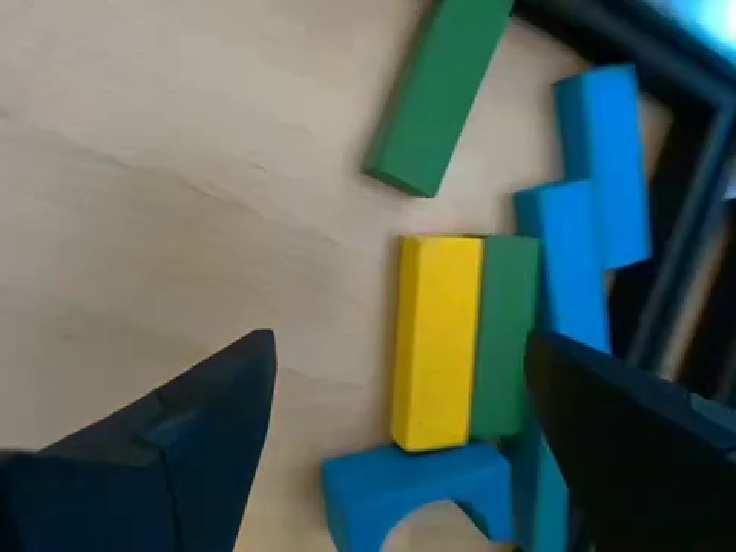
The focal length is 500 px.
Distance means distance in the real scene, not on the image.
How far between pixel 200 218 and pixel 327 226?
0.043 metres

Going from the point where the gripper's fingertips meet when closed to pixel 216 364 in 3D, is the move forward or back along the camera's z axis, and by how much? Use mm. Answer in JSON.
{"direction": "back", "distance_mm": 24}

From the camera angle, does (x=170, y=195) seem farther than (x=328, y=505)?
No

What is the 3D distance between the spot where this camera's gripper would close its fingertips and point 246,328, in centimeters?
7.6

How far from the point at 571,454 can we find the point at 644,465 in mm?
21

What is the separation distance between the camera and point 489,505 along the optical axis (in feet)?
0.594

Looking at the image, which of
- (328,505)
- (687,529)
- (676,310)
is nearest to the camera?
(687,529)

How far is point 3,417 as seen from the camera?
0.147 meters

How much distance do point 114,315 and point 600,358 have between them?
13.8 centimetres

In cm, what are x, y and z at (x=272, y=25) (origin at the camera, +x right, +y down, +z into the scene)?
(-3.1, -8.2, 15.9)

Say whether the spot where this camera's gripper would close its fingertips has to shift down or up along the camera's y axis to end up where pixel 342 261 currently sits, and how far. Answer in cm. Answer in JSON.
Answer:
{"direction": "up", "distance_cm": 2.3}

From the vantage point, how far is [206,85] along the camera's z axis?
6.10 inches

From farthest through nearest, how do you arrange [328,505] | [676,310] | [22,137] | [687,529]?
1. [676,310]
2. [328,505]
3. [22,137]
4. [687,529]

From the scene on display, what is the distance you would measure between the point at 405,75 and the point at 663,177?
0.400 feet

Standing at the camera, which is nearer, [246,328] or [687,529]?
[687,529]

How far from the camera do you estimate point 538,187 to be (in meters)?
0.188

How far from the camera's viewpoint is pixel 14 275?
0.144 meters

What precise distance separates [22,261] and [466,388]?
15.2 centimetres

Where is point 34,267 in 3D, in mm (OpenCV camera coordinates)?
(-101, -3, 145)

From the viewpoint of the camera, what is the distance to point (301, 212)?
0.170 metres

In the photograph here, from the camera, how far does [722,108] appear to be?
201 millimetres

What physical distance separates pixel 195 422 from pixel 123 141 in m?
0.115

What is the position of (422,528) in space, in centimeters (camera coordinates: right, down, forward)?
(2.2, 10.2, 20.1)

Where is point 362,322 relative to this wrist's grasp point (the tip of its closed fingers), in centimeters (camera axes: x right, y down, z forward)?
(-0.9, -0.1, 7.2)

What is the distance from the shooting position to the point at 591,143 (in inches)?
7.42

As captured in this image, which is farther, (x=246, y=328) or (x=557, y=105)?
(x=557, y=105)

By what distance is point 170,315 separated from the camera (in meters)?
0.160
